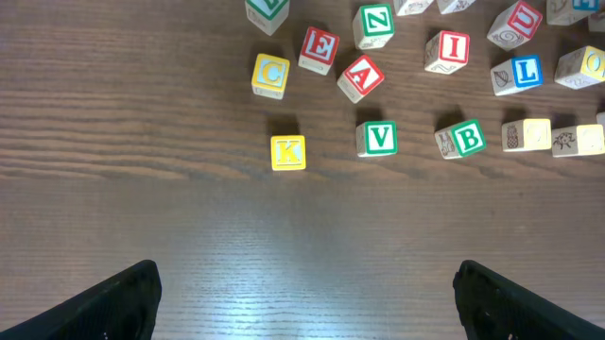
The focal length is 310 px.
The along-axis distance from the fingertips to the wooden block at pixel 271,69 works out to 22 centimetres.
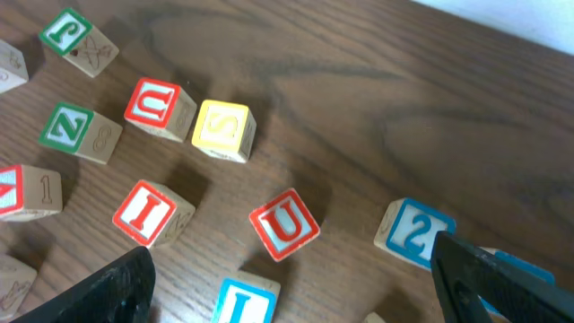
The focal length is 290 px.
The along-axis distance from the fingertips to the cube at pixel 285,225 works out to 6 centimetres.
